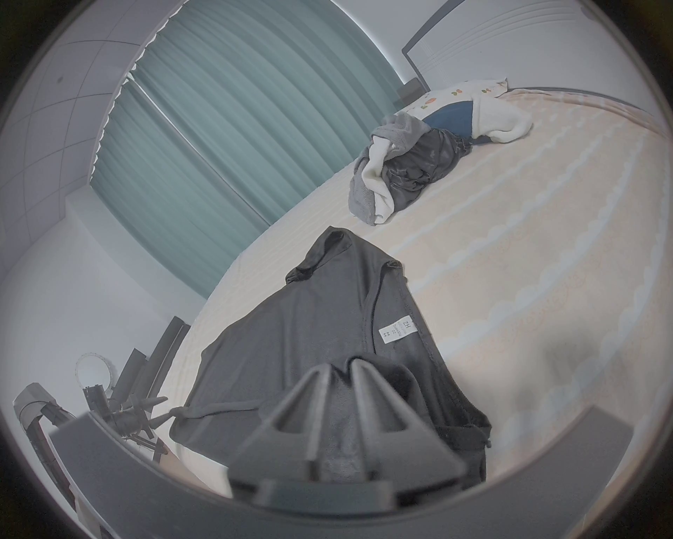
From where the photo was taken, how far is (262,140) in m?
1.24

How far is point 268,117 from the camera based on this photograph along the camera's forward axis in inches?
44.72

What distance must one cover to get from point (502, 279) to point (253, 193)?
1.78 metres

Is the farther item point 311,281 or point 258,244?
point 258,244

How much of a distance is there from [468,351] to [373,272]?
145 millimetres

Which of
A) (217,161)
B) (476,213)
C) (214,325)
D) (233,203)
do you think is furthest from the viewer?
(233,203)

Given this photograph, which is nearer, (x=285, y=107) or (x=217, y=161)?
(x=285, y=107)

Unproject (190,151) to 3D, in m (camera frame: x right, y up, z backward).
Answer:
(-1.341, 1.082, -1.201)

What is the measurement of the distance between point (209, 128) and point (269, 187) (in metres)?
0.78

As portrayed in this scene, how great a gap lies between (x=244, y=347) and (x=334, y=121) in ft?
5.29

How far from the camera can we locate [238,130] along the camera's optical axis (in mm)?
1160

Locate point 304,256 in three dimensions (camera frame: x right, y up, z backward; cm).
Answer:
(-7.9, 3.4, -45.4)

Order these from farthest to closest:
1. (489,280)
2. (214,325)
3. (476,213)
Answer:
1. (214,325)
2. (476,213)
3. (489,280)

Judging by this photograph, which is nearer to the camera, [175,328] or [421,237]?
[421,237]

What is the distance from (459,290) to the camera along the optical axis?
0.15 metres

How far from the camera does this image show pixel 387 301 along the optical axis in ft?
0.64

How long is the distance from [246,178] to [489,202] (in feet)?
5.70

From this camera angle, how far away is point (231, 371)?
0.30 m

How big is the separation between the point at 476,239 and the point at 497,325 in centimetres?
10.3

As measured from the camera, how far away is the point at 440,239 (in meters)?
0.21

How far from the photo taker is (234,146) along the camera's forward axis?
4.056 ft

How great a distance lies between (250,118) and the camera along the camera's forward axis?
1116mm

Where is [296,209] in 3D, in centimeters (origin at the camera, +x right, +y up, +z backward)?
(-25.7, 38.5, -112.4)
